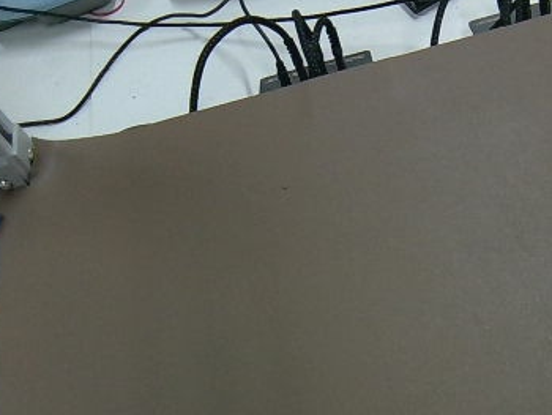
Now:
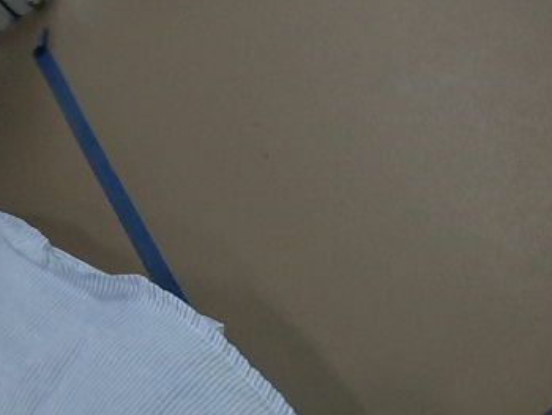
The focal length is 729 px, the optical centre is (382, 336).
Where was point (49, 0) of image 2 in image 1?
[17, 189]
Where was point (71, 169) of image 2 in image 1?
out of view
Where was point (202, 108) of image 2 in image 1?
[84, 369]
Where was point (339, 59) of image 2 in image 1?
[214, 382]
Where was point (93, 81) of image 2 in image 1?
[15, 290]
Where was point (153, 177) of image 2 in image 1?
out of view
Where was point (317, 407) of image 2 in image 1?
out of view
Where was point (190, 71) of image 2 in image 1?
[93, 325]
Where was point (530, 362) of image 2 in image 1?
out of view
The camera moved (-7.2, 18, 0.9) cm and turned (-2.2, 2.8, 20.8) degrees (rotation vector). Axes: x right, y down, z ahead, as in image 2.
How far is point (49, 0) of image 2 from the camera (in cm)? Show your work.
Match in image 1: (17, 189)
Lens distortion: small
Without the rotation = (17, 189) rotated by (2.2, -2.8, -20.8) degrees = (-65, 307)
Shift in y = 307 - 0 = 307 px
Pixels from centre = 307 - 336 = -29 px
Depth = (focal length · move down - pixels from centre · move ahead) / shift = (729 · 18 - (-29) · 0.9) / 307 = (13122 - (-26.1)) / 307 = 13148.1 / 307 = 42.8 cm
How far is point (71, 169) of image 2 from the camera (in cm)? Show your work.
Match in image 1: out of view, so can't triangulate
Depth by eye ≈ 38.6 cm
